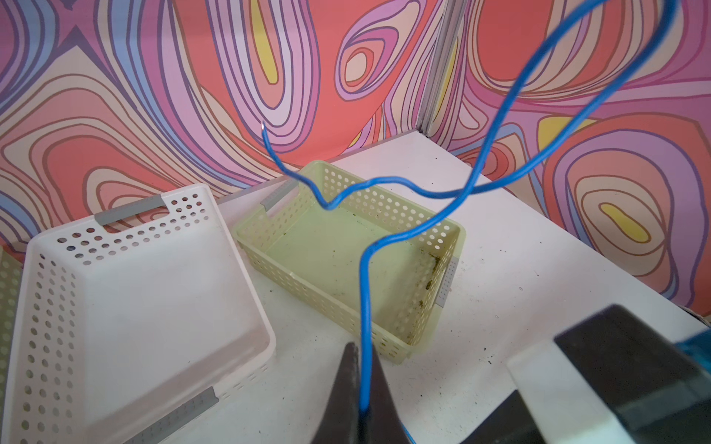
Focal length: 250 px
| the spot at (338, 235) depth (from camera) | 46.2 centimetres |
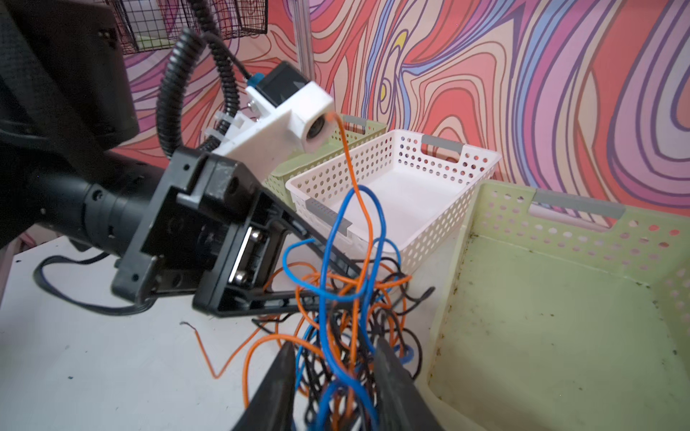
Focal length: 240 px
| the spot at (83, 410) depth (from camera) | 23.1 centimetres |
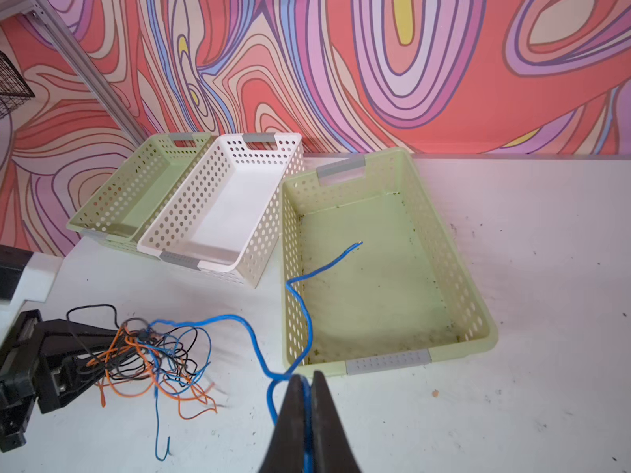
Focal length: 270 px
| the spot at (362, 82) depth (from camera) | 49.1 centimetres |
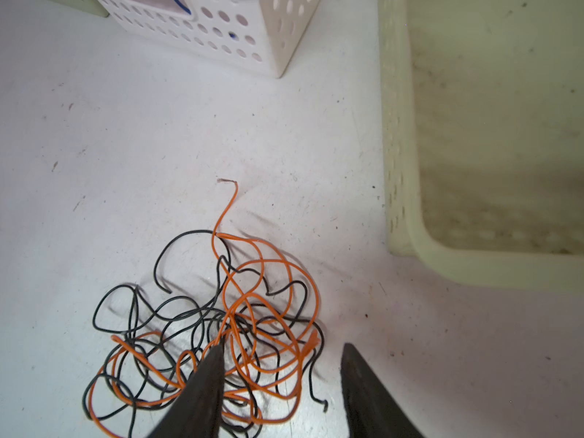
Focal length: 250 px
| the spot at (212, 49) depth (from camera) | 20.5 centimetres |
